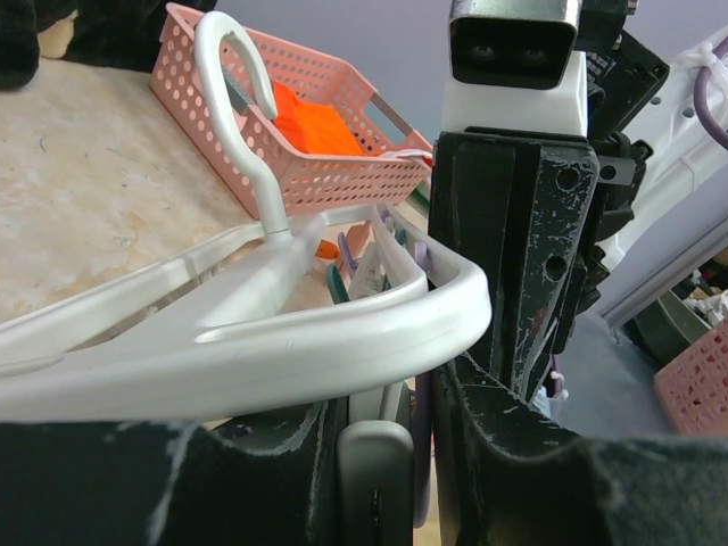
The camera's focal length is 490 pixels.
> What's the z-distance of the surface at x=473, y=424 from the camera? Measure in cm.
approx. 7.5 cm
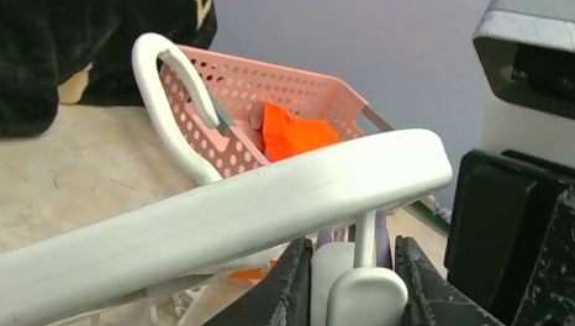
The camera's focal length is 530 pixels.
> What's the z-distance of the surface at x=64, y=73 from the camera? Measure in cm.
approx. 49.1 cm
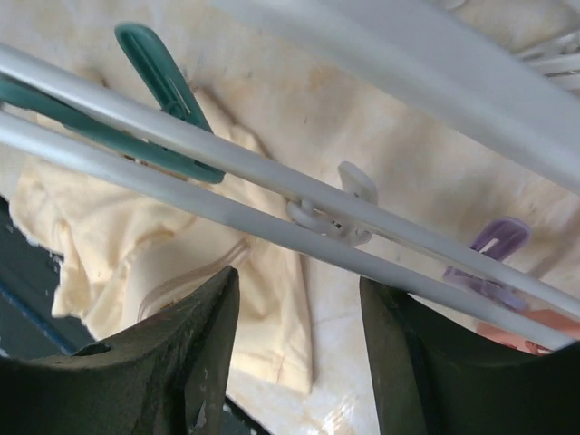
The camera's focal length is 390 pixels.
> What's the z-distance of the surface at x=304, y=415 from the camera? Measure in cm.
approx. 25.5 cm
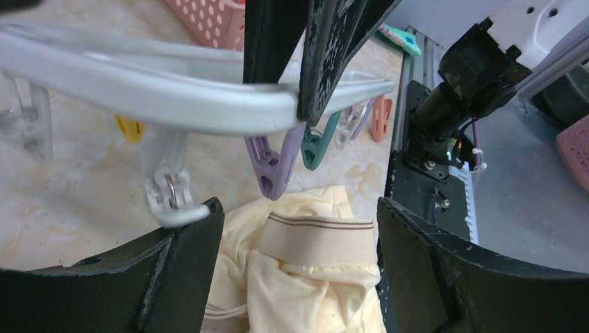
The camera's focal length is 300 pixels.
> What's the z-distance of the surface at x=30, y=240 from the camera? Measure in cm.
approx. 19.7 cm
